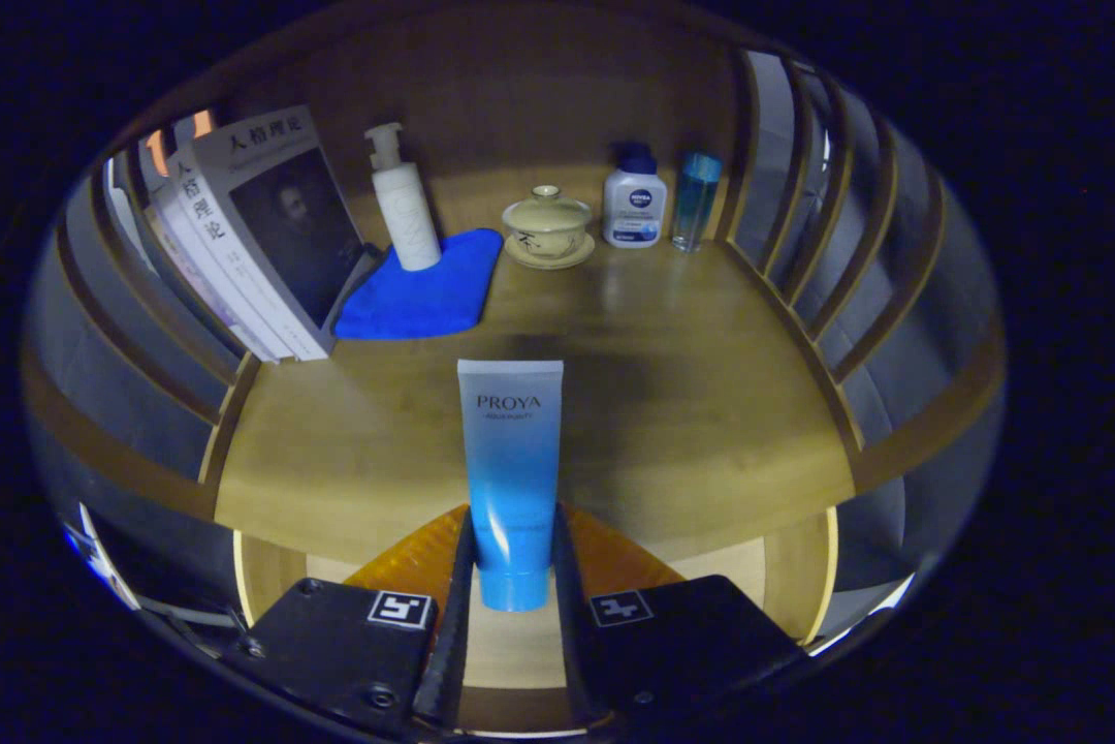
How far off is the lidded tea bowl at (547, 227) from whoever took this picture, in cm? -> 25.8cm.
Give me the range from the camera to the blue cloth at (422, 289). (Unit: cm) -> 28.5cm.
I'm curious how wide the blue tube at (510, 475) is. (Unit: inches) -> 1.4in.
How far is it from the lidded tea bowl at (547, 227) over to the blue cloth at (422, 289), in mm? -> 128mm.
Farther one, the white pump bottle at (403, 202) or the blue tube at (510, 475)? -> The white pump bottle.
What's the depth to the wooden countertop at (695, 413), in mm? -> 204mm.
